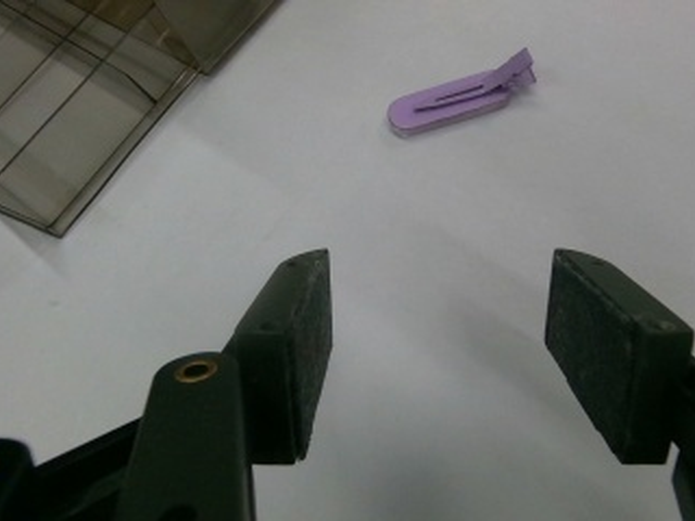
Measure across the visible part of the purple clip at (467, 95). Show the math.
Physical size ≈ 5.0 cm
Endpoints: (394, 125), (531, 70)
Apparent size = √((531 − 394)² + (125 − 70)²) = 148 px
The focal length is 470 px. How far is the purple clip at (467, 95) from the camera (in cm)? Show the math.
Distance from the camera = focal length × physical size / apparent size = 470 × 5.0 / 148 = 15.9 cm
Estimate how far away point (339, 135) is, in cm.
17.6
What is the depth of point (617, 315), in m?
0.07
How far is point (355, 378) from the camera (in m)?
0.14
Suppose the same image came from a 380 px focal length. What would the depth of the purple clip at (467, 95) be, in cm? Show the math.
Distance from the camera = focal length × physical size / apparent size = 380 × 5.0 / 148 = 12.8 cm
